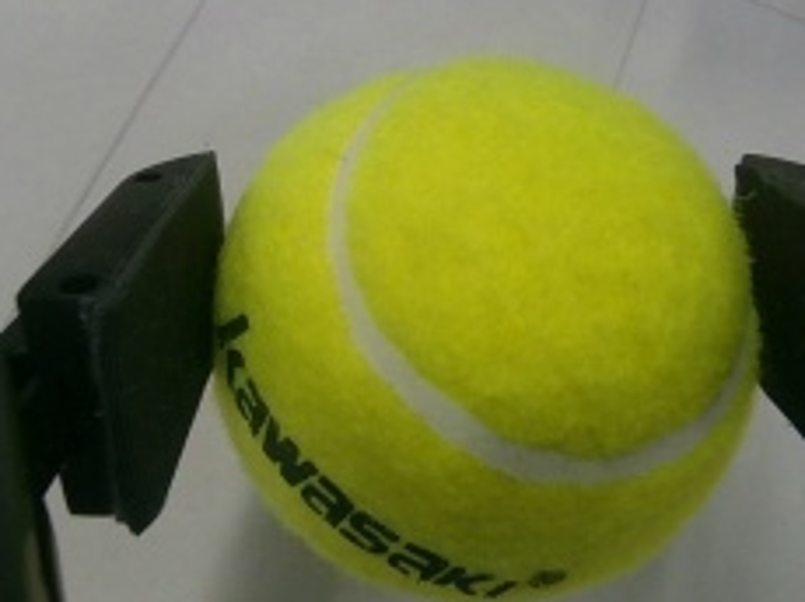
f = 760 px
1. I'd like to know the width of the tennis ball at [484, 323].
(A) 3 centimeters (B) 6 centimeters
(B) 6 centimeters
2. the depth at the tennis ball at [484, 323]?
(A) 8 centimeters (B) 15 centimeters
(A) 8 centimeters
